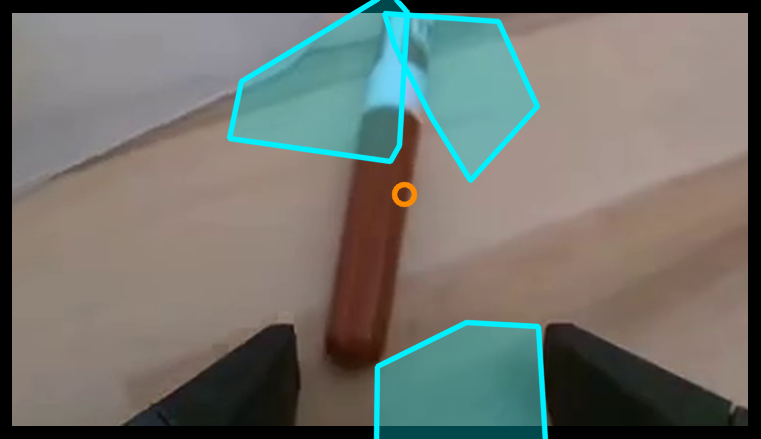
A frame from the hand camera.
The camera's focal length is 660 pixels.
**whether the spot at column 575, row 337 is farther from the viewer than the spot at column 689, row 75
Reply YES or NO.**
NO

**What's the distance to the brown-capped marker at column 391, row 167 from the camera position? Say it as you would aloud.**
Twelve centimetres

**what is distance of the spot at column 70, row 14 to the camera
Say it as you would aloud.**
Eleven centimetres

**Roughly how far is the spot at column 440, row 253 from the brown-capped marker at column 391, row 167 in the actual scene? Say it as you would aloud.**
Two centimetres

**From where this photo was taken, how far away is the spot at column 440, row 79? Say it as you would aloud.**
Fourteen centimetres

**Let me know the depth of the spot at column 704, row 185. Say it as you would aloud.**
Thirteen centimetres

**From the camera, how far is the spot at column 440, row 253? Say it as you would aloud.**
Twelve centimetres

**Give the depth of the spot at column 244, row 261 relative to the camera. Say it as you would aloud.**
Eleven centimetres

